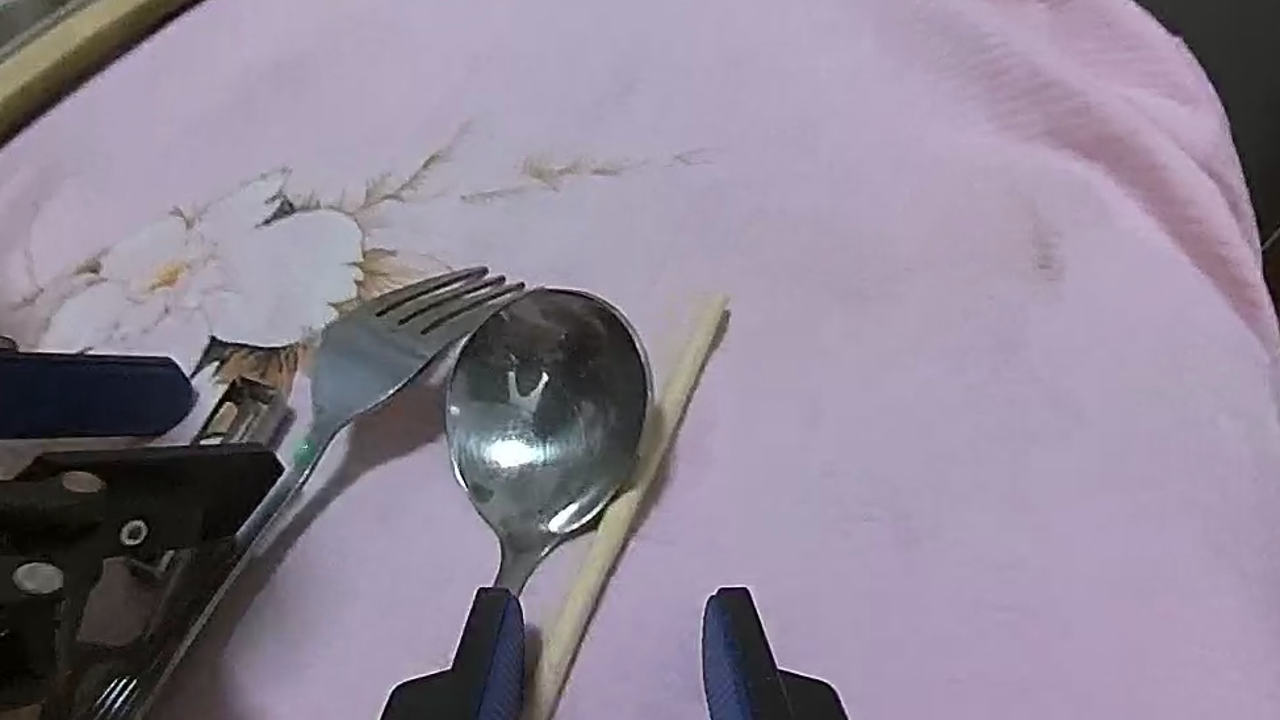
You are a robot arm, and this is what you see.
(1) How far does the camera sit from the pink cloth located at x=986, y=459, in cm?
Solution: About 14.4 cm.
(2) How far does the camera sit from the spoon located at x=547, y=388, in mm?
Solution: About 143 mm.
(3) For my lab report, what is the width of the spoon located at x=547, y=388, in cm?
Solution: About 3.8 cm.
